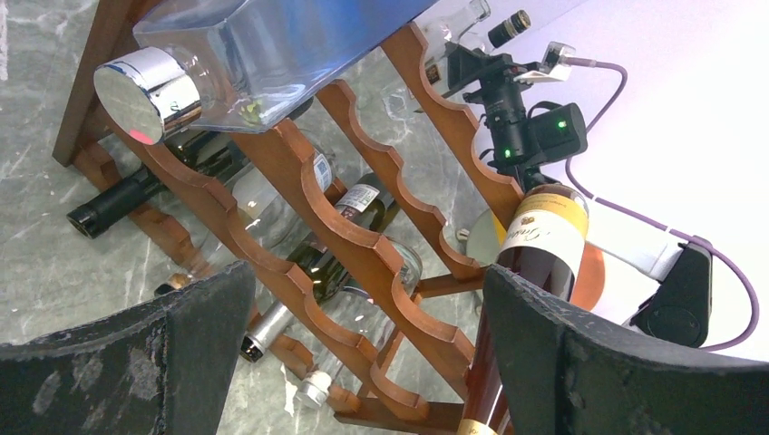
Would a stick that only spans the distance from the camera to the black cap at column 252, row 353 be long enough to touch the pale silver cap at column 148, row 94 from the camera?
Yes
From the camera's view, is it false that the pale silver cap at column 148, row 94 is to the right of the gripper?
Yes
